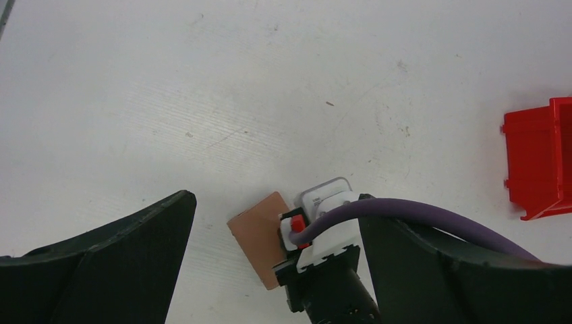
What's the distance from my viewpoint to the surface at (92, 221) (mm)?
348 millimetres.
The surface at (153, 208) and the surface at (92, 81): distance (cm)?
31.7 centimetres.
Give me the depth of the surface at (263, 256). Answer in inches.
14.5 inches.
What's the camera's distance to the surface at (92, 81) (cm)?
34.8 centimetres.
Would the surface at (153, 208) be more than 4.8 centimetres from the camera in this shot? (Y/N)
Y.
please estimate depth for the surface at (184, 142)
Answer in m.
0.370 metres.
